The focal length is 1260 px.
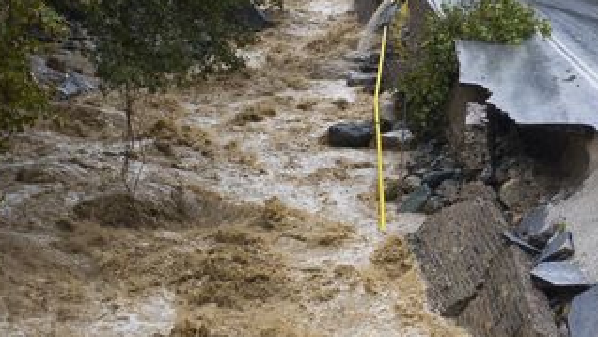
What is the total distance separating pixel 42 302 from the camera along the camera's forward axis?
17252mm

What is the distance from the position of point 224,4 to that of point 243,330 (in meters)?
6.64

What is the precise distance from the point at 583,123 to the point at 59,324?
28.2 feet

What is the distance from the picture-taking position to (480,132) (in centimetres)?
2201

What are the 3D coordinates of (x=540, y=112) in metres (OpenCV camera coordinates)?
(3.96, -0.92, 20.45)

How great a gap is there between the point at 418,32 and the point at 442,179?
9128 millimetres

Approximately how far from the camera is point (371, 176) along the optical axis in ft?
80.4

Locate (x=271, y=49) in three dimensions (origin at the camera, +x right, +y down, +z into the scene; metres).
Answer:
(-0.90, -3.93, 41.68)

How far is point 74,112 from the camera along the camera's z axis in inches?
1111

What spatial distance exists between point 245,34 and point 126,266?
18.0 ft

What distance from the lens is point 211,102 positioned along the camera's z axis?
32687mm

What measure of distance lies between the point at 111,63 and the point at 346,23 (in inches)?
1092

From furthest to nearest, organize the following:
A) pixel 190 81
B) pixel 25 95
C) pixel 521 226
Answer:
1. pixel 190 81
2. pixel 521 226
3. pixel 25 95

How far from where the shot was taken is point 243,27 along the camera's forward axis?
22114 millimetres

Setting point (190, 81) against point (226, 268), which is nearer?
point (226, 268)

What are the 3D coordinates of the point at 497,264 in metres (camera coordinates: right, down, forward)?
(2.60, 1.26, 16.41)

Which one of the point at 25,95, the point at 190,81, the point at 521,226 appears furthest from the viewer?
the point at 190,81

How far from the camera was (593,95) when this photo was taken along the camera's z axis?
2202 centimetres

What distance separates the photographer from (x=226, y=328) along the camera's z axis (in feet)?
53.5

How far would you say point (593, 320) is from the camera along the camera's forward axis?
565 inches

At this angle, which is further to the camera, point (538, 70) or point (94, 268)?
point (538, 70)

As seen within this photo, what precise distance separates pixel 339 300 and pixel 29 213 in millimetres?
5939

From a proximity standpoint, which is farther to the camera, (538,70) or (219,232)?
(538,70)
